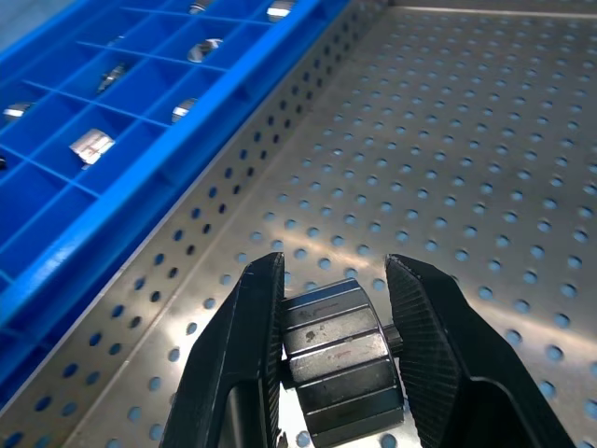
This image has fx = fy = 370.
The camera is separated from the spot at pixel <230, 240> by 22.8 cm.
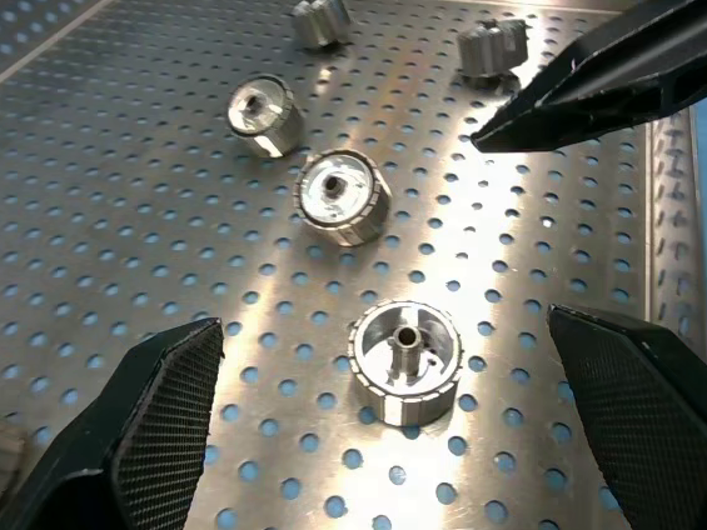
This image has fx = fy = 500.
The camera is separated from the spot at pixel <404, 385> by 16.6 cm.
